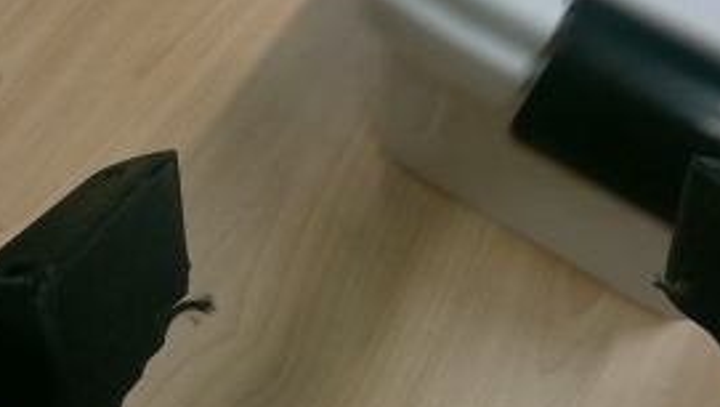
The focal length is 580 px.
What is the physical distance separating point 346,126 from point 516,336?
119 mm

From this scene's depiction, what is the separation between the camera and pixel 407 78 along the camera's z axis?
0.20 meters

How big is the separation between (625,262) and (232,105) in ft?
0.60

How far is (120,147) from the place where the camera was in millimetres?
264

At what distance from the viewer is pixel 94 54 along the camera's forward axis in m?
0.28

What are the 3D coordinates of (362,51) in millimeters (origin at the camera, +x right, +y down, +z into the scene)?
(1, -74, 279)

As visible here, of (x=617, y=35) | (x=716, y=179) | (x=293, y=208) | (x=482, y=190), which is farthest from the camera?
(x=293, y=208)

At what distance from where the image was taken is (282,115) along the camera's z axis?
0.27 m

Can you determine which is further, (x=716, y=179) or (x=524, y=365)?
(x=524, y=365)

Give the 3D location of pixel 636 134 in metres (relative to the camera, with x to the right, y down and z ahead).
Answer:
(0.060, -0.015, 0.122)

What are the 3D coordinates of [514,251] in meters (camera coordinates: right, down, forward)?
(0.068, 0.021, 0.253)

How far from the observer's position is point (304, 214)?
0.26m

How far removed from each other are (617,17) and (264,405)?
191mm

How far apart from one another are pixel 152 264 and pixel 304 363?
16.5 cm

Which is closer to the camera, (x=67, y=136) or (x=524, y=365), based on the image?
(x=524, y=365)

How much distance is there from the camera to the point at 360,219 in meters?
0.26

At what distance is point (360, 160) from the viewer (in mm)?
264

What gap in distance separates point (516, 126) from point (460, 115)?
6.5 centimetres

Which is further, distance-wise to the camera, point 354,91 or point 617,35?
point 354,91

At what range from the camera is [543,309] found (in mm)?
246

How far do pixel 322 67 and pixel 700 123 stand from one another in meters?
0.19

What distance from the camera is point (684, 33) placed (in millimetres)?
119

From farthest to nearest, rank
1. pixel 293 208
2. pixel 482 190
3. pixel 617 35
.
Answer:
pixel 293 208
pixel 482 190
pixel 617 35
